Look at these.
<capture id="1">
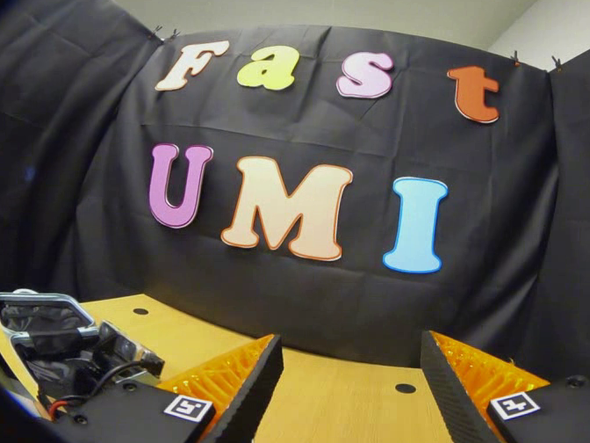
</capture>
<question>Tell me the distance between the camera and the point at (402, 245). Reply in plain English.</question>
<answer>Its depth is about 0.756 meters.</answer>
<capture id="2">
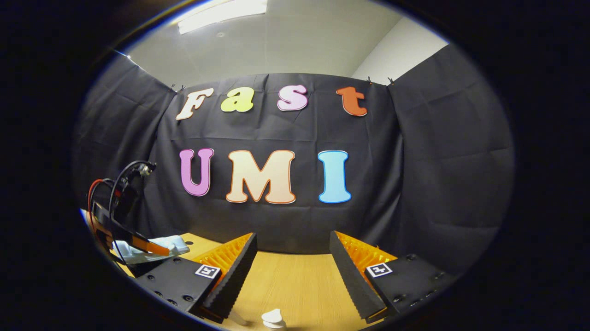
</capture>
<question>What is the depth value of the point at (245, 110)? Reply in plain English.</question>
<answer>Roughly 0.817 meters.</answer>
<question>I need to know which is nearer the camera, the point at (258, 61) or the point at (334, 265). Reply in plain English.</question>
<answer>The point at (334, 265).</answer>
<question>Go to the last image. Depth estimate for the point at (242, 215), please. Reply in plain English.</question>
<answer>I'd say 0.713 meters.</answer>
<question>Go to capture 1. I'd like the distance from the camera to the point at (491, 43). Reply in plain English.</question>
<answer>About 1.603 meters from the camera.</answer>
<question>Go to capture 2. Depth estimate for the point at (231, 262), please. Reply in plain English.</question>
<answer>Roughly 0.086 meters from the viewpoint.</answer>
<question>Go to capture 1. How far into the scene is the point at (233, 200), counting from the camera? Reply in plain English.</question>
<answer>It's 0.872 meters away.</answer>
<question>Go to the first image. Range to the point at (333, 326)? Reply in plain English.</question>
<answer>0.787 meters.</answer>
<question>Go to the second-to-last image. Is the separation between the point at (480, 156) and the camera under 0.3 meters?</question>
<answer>no</answer>
